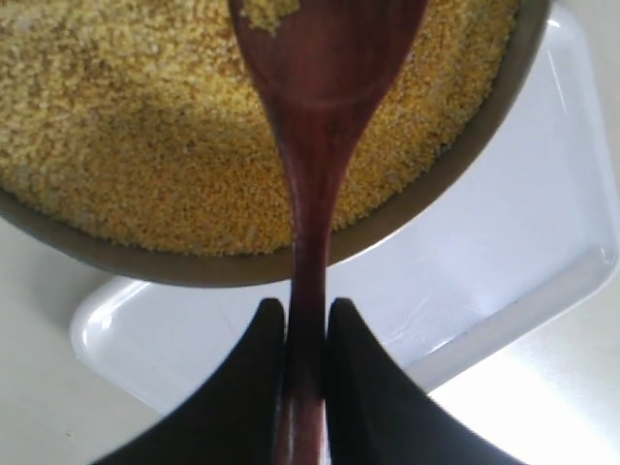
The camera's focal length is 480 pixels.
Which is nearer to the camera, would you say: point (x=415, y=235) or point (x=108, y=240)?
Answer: Looks like point (x=108, y=240).
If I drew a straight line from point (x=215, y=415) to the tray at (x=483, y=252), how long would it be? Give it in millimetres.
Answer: Approximately 228 millimeters.
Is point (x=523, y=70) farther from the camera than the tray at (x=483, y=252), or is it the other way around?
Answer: The farther one is the tray at (x=483, y=252).
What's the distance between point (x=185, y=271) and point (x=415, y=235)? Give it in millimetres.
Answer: Roughly 142 millimeters.
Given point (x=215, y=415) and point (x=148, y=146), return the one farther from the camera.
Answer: Point (x=148, y=146) is more distant.
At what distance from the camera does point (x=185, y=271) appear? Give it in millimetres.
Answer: 140 millimeters, roughly.
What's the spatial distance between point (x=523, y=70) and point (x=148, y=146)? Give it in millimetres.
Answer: I'd say 105 millimeters.
